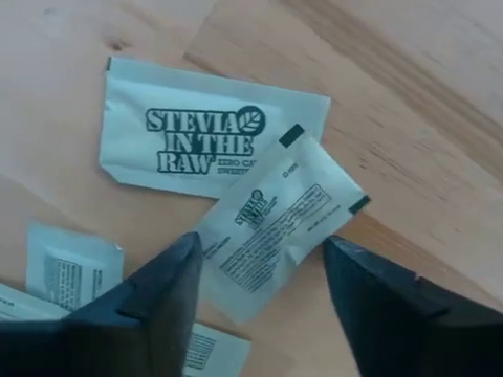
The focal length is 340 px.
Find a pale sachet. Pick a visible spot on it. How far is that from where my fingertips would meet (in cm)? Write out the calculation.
Where the fingertips would meet: at (268, 247), depth: about 10.9 cm
Pale sachet: at (192, 124), depth: about 9.6 cm
Ahead = object depth - fingertip depth = 9.6 - 10.9 = -1.3 cm
Right of the fingertips: about -2.3 cm
Down from the fingertips: about -3.7 cm
Distance = sqrt(ahead^2 + right^2 + down^2) = sqrt((-1.3)^2 + (-2.3)^2 + (-3.7)^2) = 4.5 cm
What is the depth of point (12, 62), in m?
0.09
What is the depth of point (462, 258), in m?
0.11
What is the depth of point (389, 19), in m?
0.09
